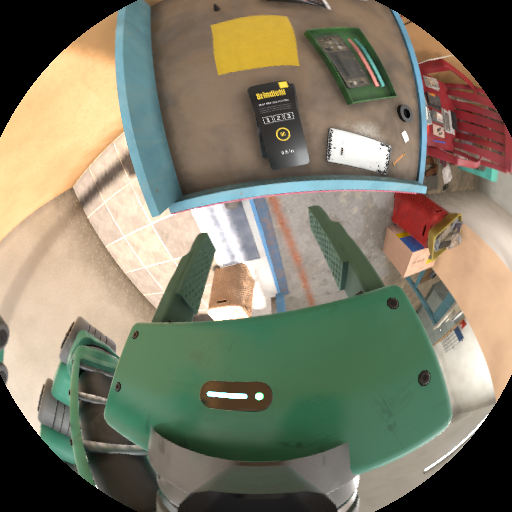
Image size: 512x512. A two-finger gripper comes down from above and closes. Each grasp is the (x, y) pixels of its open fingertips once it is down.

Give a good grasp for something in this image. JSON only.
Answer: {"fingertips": [[400, 100], [406, 127]]}

